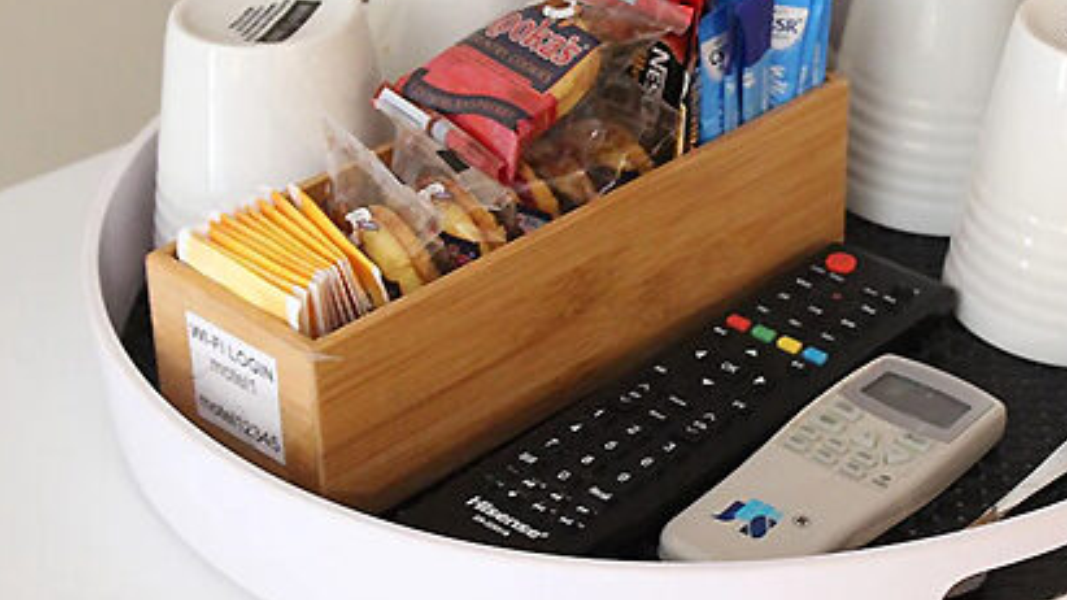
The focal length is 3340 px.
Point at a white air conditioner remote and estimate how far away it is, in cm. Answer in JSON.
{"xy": [845, 466], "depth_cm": 92.6}
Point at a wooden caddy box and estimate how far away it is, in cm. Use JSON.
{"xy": [520, 312], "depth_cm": 93.9}
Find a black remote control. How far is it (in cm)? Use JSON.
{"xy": [681, 411], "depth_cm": 95.0}
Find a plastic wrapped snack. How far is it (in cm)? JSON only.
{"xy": [533, 61], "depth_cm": 95.8}
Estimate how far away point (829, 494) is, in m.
0.916
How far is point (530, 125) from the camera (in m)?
0.939
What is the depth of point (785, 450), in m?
0.932
